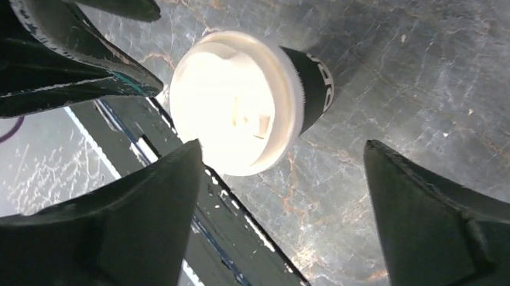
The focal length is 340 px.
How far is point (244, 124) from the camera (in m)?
0.19
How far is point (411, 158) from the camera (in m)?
0.27
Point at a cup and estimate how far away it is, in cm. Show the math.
Position in the image: (252, 86)
Edges: (194, 45), (294, 141)
Span in pixels = √((294 - 194)² + (141 - 45)²) = 139 px
Actual span ≈ 8.1 cm
Distance from the camera = focal length × actual span / span in pixels = 340 × 8.1 / 139 = 19.8 cm
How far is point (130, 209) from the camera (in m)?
0.08
